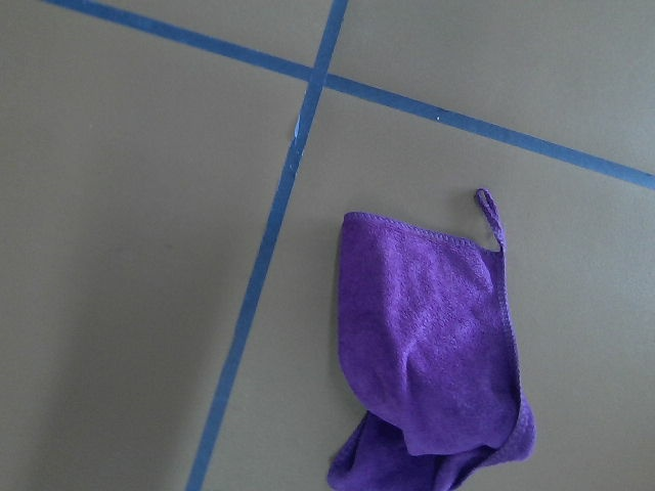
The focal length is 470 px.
depth from camera for the spot at 641,194
[centimeters]
About 33.9 cm.
Camera distance of the spot at 516,209 in centimeters?
About 33.3 cm.
what is distance of the spot at 557,314 to the camera
[centimeters]
About 33.6 cm.
